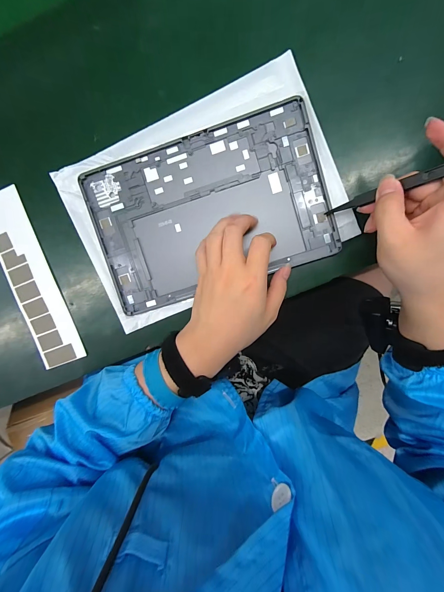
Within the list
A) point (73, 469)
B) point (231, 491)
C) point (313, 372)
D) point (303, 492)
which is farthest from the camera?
point (313, 372)

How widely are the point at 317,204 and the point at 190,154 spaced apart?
0.490ft

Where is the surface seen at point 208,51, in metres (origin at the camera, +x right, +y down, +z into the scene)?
(-0.015, -0.261, 0.282)

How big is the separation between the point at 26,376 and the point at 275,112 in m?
0.437

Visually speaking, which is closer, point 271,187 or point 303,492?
point 303,492

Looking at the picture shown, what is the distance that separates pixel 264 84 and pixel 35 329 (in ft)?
1.272

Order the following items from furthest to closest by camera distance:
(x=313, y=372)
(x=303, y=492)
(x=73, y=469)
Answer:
(x=313, y=372) → (x=73, y=469) → (x=303, y=492)

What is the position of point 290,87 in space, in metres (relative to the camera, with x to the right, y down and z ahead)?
(0.071, -0.216, 0.274)

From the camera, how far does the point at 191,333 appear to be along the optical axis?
0.265 m

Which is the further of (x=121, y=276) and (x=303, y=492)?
(x=121, y=276)

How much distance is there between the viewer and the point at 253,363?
0.421 m

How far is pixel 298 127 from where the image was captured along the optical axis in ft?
0.912

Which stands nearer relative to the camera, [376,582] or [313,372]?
[376,582]

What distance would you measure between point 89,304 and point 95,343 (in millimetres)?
49

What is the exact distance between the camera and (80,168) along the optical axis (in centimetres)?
29.5

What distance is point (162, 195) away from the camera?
298 mm

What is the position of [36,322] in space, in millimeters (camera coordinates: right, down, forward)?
(-234, 33, 334)

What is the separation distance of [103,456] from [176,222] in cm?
26.2

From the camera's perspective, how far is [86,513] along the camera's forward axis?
18.8 cm

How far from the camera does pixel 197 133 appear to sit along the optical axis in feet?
0.927

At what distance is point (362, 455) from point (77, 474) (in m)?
0.270

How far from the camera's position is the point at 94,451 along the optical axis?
272mm

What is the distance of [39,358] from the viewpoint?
0.334 meters
